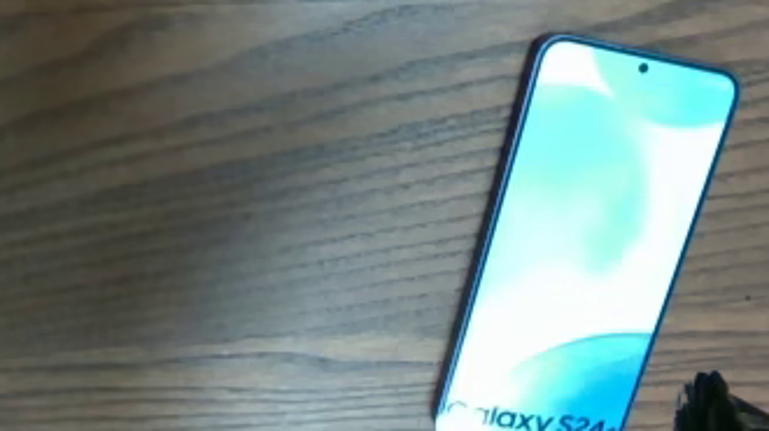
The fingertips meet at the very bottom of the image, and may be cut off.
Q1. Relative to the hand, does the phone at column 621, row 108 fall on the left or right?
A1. Right

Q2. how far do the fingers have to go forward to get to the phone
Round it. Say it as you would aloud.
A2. Seventeen centimetres

